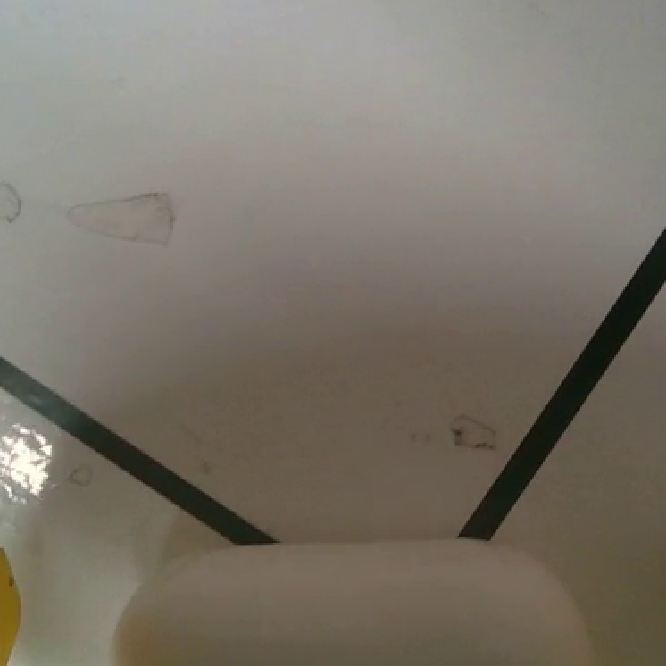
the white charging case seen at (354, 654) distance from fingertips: 1.0 cm
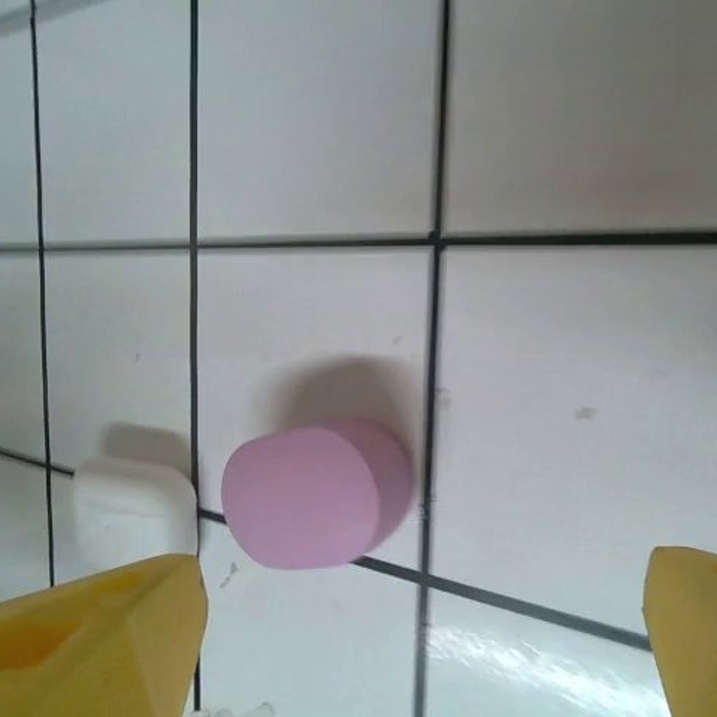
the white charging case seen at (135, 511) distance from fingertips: 16.5 cm
